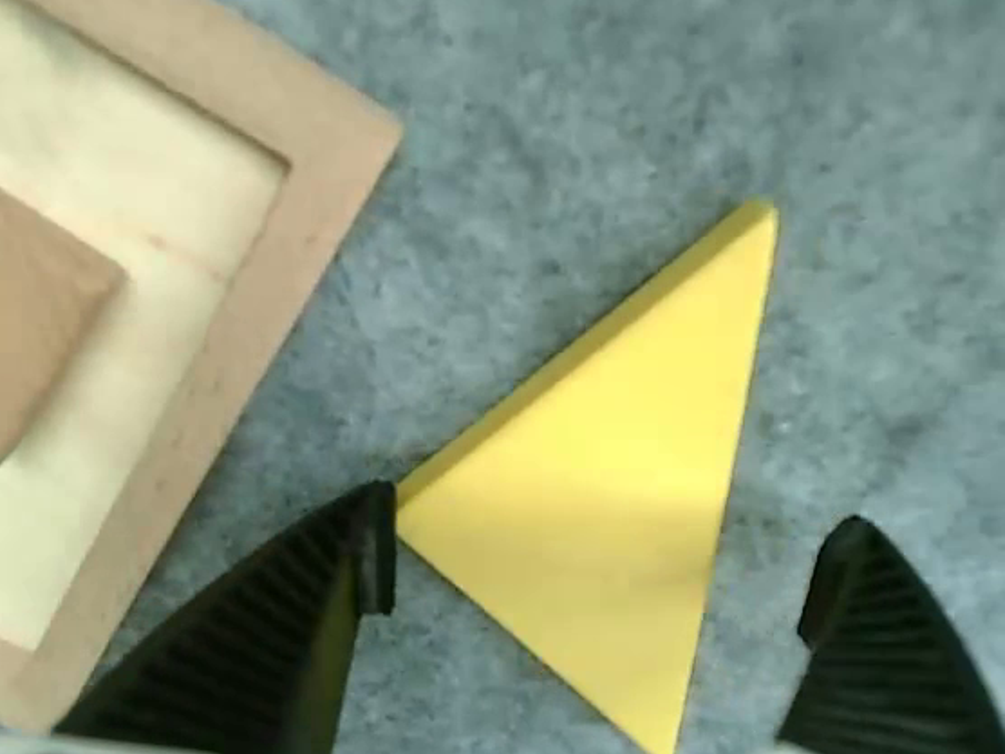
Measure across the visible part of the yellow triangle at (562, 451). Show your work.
True size ≈ 3.6 cm
Edge pixels: (467, 432), (729, 485)
Size in pixels = √((729 − 467)² + (485 − 432)²) = 267 px
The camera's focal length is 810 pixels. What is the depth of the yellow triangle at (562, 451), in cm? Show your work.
Depth = focal length × true size / size in pixels = 810 × 3.6 / 267 = 10.9 cm
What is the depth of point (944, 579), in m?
0.13
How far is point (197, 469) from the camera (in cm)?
11.7
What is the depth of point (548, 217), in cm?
10.9
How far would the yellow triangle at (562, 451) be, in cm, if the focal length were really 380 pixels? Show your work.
Depth = focal length × true size / size in pixels = 380 × 3.6 / 267 = 5.1 cm
